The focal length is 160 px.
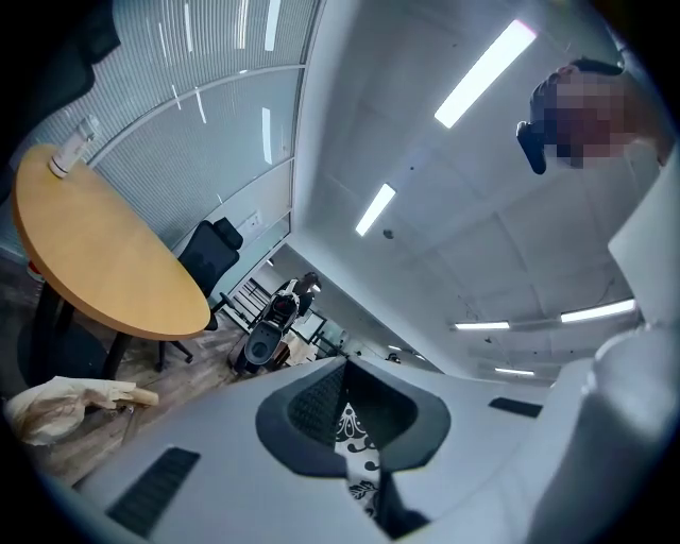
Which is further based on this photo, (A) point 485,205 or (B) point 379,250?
(B) point 379,250

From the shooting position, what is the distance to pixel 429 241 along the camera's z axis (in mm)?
3033

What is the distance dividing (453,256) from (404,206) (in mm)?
1447

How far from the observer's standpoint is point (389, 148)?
82.38 inches

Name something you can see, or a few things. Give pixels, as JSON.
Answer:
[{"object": "printed fabric", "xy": [358, 452]}]

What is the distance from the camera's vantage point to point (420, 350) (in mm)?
3890

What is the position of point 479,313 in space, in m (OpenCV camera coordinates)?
(3.633, 1.043, 3.381)

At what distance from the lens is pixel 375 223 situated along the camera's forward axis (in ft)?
11.72

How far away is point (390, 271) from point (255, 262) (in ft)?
10.83

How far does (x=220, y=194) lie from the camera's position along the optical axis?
1.24 meters

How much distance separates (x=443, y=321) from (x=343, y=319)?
385.3 centimetres

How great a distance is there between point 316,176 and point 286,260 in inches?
162.27

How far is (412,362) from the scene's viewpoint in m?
5.75

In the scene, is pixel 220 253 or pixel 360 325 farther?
pixel 360 325

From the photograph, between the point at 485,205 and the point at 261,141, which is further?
the point at 485,205

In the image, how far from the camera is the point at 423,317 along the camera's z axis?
416.4 cm

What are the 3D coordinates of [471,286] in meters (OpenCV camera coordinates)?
(2.937, 0.270, 3.046)

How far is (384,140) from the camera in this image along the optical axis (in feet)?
6.67
